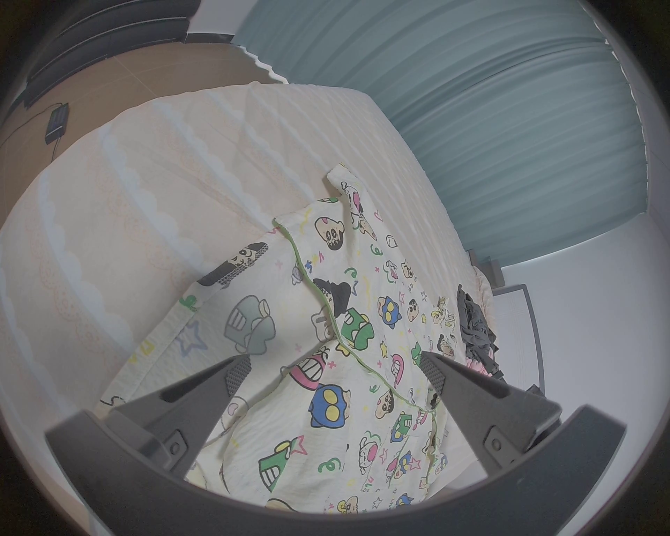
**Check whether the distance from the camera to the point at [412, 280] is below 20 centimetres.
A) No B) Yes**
A)

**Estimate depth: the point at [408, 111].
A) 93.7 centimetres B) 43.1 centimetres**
A)

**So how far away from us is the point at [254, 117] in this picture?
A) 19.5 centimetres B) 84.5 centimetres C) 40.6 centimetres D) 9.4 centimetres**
A)

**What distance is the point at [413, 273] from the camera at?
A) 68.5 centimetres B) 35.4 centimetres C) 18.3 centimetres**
B)

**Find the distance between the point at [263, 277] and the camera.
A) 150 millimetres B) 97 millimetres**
A)

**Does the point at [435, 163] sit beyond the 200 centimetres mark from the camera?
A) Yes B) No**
B)

